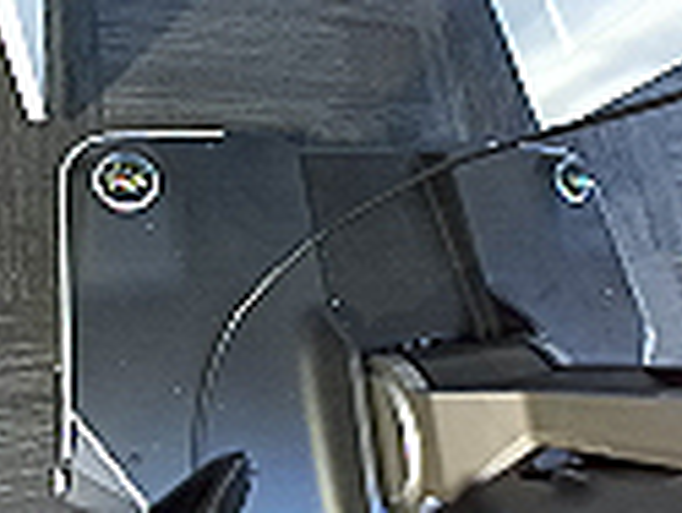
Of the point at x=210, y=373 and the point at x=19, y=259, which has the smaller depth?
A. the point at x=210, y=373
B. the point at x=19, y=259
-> A
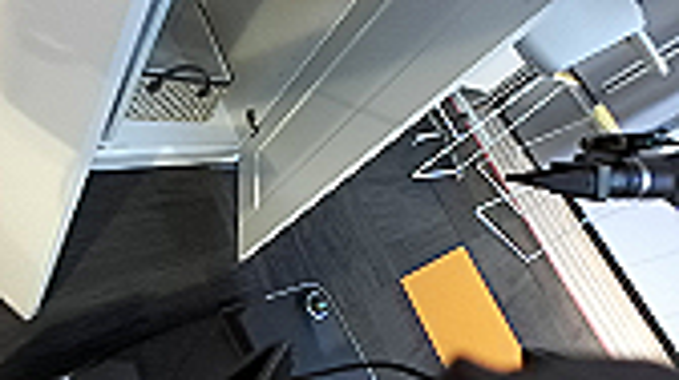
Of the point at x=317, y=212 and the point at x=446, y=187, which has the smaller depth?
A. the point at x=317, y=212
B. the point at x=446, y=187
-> A
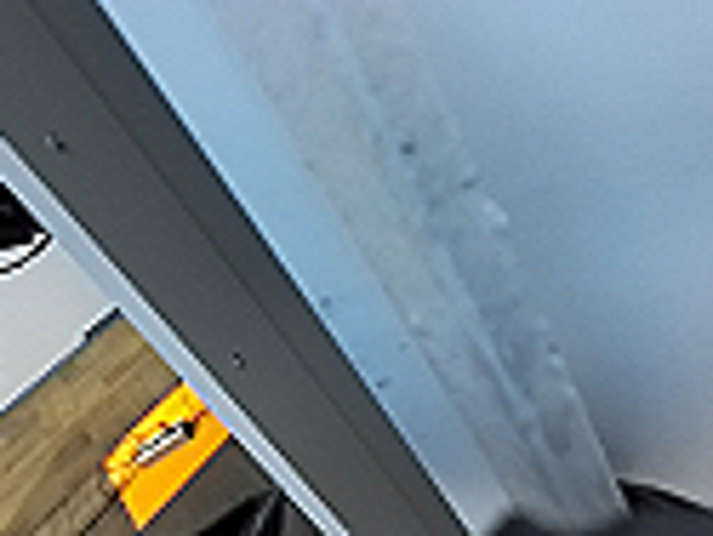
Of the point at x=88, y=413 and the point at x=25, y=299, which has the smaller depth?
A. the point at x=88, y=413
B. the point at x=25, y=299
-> B
